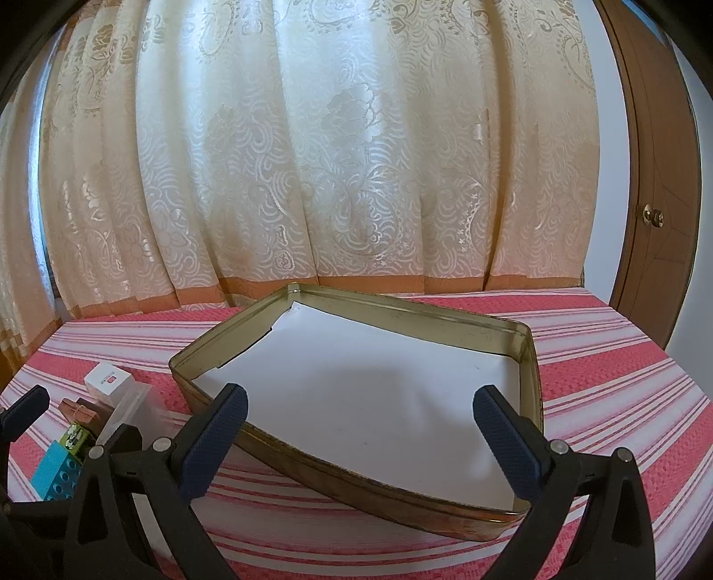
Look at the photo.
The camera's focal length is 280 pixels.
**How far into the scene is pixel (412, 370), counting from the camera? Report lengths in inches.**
10.2 in

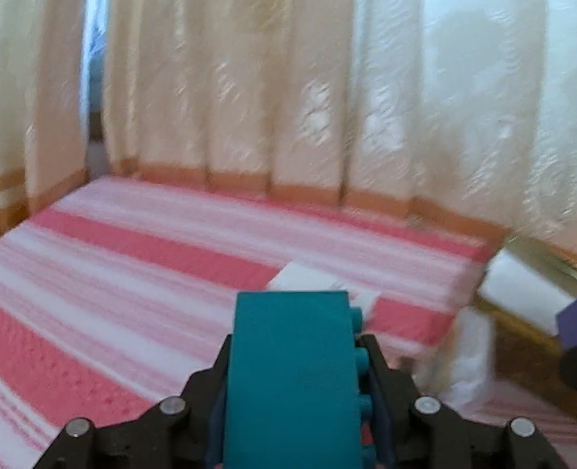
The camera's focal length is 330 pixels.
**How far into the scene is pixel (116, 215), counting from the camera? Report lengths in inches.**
14.6 in

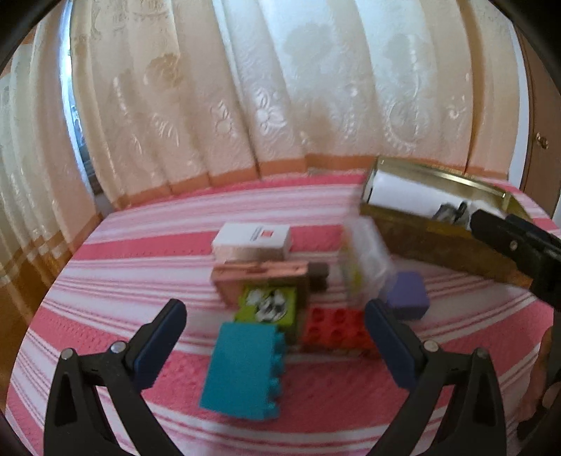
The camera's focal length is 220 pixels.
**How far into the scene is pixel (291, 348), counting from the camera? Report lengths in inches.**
5.7 in

